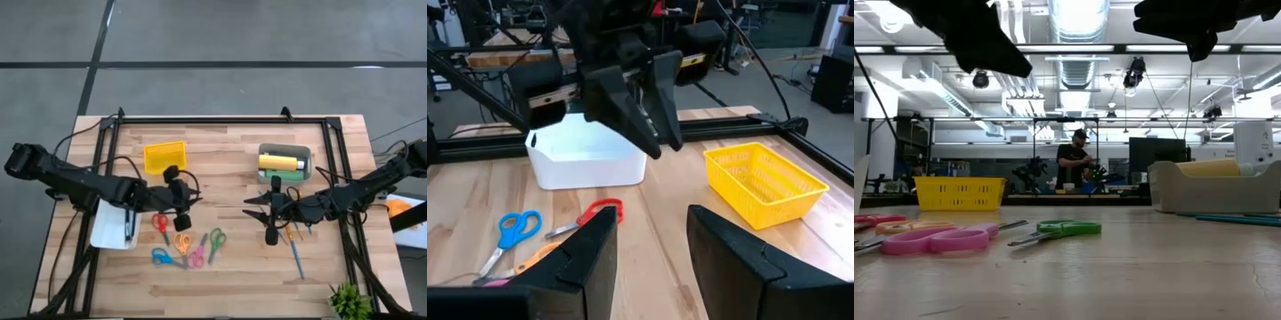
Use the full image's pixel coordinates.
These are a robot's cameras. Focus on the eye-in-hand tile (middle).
Estimate the distance between the fingertips and the white tray at pixel (587, 160). In cm, please. Answer in JSON. -> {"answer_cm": 37.9}
